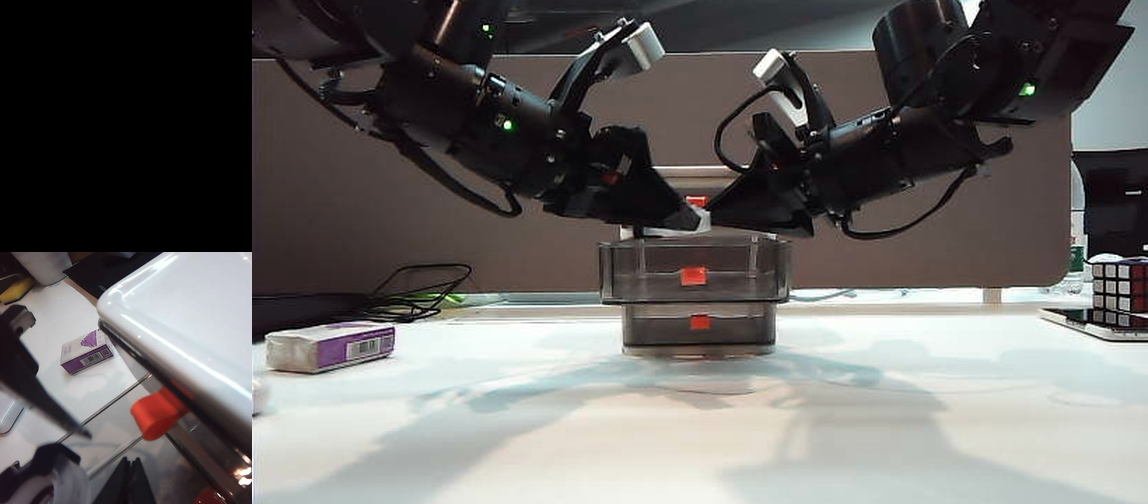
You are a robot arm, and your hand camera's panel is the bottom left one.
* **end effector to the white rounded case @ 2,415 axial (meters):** 0.197
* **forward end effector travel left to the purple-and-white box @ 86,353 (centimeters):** 26.1
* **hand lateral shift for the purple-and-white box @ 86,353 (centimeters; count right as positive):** -9.7
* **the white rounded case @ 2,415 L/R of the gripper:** left
